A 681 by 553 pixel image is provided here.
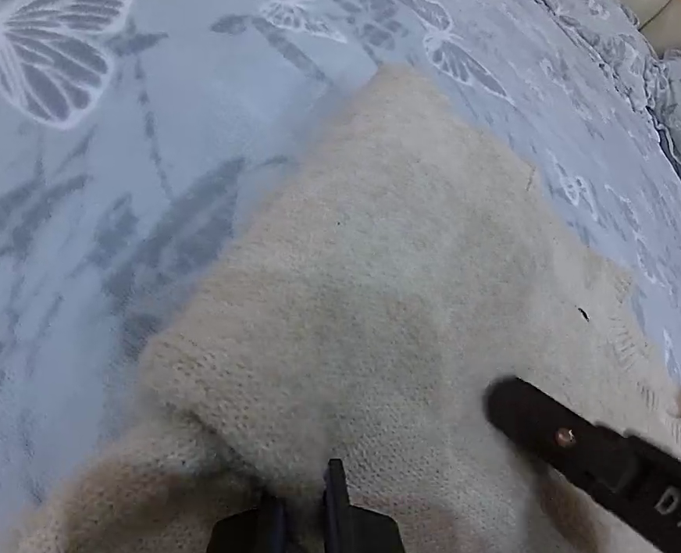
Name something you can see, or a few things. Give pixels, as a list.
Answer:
- cream knitted sweater [405, 283]

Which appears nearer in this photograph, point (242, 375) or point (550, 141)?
point (242, 375)

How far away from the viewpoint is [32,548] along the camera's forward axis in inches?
2.88

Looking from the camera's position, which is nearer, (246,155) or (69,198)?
(69,198)

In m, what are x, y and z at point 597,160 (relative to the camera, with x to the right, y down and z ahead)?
(0.295, -0.143, 0.492)

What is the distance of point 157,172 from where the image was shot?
145 mm

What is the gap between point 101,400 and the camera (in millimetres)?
104

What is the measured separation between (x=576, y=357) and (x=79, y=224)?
0.231 meters

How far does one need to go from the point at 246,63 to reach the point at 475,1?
1.614ft

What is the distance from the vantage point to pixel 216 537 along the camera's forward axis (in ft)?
0.261

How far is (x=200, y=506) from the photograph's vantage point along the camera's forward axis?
3.72 inches

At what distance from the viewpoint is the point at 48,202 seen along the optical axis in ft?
0.390

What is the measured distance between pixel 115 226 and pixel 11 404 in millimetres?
59

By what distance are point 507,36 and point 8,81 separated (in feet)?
1.882

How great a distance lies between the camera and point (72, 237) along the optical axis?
11.9 centimetres

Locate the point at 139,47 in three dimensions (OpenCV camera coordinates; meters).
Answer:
(-0.078, -0.097, 0.169)

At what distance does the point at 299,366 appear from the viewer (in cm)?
11.5

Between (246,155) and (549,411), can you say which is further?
(246,155)
